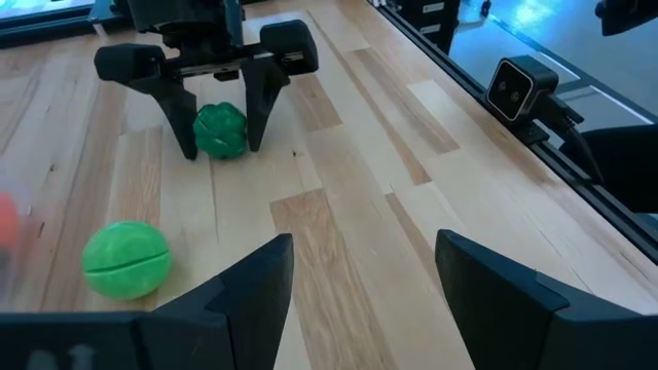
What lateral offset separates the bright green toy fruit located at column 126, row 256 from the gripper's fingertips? Left by 0.136 meters.
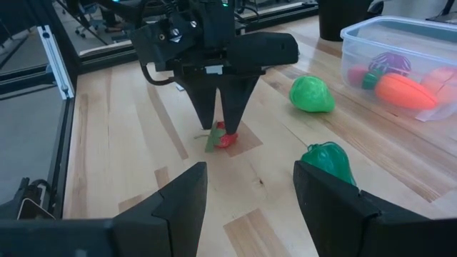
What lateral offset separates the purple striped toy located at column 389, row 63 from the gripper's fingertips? Right by 0.194 meters.
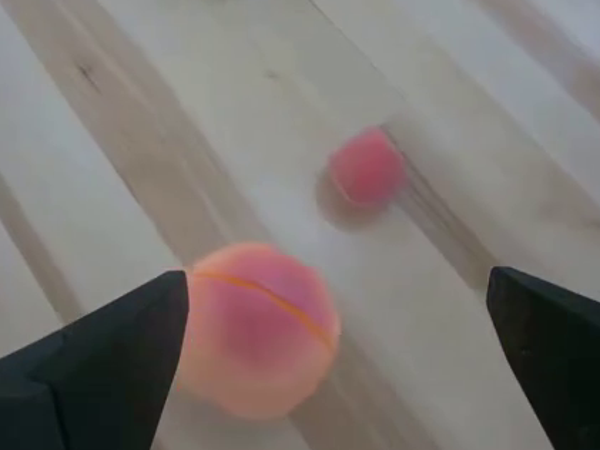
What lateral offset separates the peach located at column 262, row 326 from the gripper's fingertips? Left by 0.019 meters.
